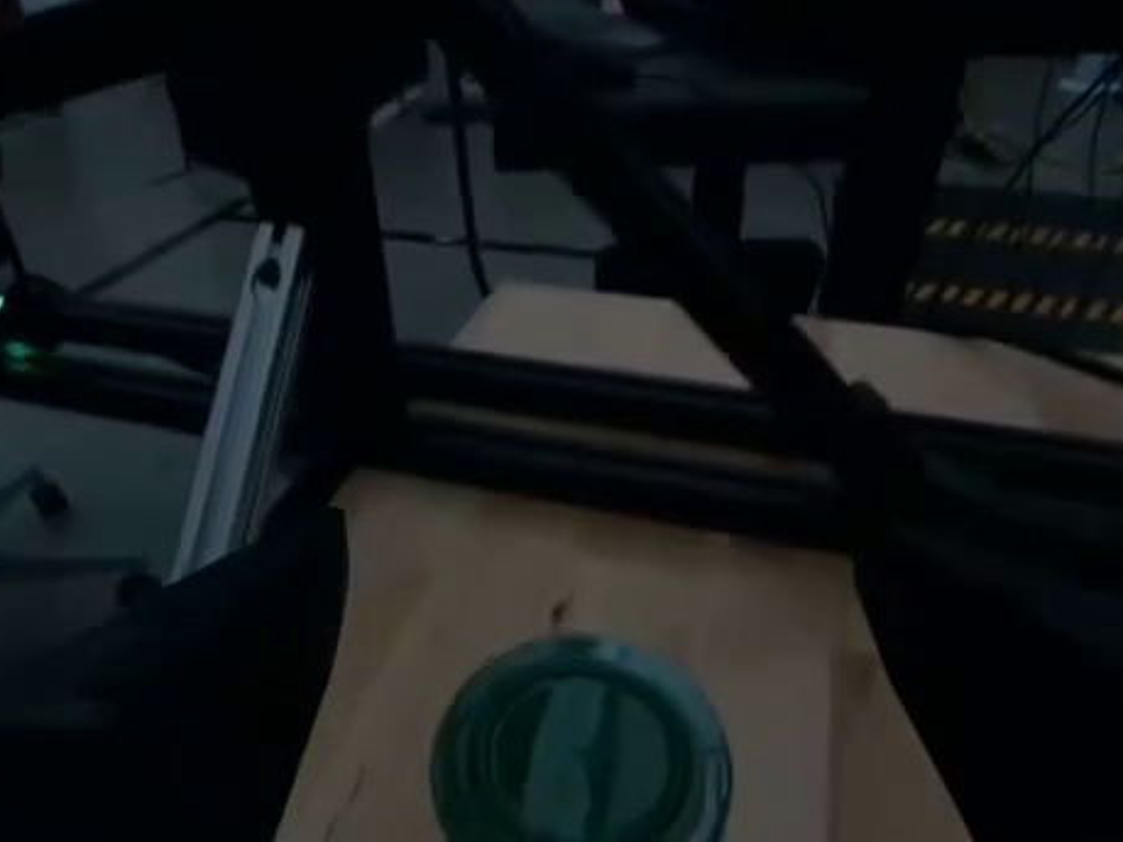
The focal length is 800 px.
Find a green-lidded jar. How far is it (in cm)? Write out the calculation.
Pixel: (578, 757)
Edges: (436, 739), (725, 739)
Apparent span = 725 − 436 = 289 px
Actual span ≈ 4.3 cm
Distance = focal length × actual span / apparent span = 800 × 4.3 / 289 = 11.9 cm
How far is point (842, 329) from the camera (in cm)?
42.9
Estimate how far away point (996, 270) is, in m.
2.27
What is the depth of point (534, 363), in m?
0.37
